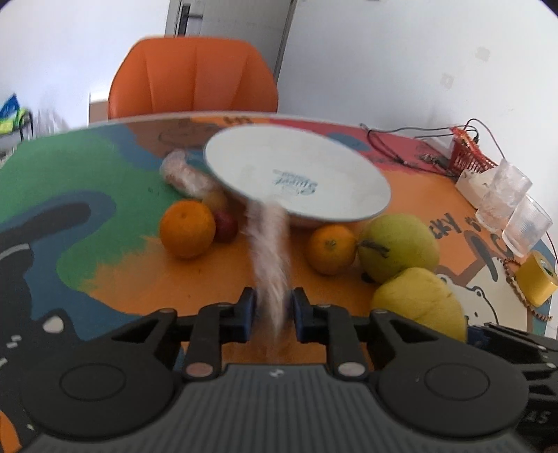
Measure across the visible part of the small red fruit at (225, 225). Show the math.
Physical size ≈ 2.5 cm
Opposite edges: (225, 211), (226, 242)
Size in the image = √((226 − 225)² + (242 − 211)²) = 31 px
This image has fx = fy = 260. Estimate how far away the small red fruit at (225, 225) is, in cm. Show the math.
Depth = focal length × physical size / size in the image = 260 × 2.5 / 31 = 21.0 cm
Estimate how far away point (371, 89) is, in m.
1.035
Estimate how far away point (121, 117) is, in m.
0.516
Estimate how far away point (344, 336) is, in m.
0.077
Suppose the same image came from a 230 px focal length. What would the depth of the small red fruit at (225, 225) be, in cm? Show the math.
Depth = focal length × physical size / size in the image = 230 × 2.5 / 31 = 18.5 cm
